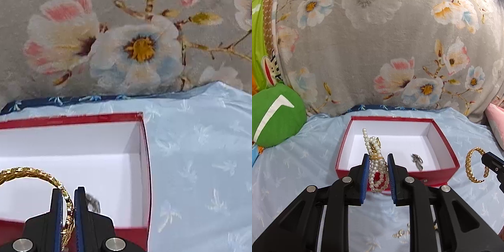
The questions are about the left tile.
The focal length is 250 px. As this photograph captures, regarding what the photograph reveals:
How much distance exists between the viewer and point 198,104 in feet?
1.86

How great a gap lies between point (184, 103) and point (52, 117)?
303 mm

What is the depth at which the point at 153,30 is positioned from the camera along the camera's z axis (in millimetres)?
508

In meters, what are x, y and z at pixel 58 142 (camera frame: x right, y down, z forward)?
(-0.131, 0.032, 0.472)

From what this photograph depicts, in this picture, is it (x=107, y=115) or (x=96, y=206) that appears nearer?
(x=96, y=206)

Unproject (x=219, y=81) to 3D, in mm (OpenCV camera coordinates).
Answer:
(245, -112, 604)

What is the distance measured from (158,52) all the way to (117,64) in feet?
0.32

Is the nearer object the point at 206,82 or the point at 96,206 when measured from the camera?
the point at 96,206

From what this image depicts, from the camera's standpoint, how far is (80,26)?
1.603 ft

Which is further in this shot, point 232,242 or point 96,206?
point 96,206

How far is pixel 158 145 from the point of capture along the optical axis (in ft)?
1.64

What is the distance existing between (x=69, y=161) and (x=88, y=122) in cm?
8.9

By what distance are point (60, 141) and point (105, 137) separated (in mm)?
89

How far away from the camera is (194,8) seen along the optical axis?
482 mm

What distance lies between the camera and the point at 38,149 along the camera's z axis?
1.580 feet

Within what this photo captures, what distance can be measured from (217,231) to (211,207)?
0.05 meters

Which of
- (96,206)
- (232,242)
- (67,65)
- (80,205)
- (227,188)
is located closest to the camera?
(80,205)

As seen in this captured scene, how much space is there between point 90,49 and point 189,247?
434 millimetres

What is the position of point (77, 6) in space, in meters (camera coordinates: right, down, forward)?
(-0.087, -0.244, 0.458)

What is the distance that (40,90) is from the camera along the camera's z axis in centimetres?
58.6

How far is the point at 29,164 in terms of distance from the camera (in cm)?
47.2

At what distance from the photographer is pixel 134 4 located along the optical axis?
46.8 cm

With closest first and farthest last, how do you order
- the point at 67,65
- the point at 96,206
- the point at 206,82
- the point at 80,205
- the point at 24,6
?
the point at 80,205
the point at 96,206
the point at 24,6
the point at 67,65
the point at 206,82
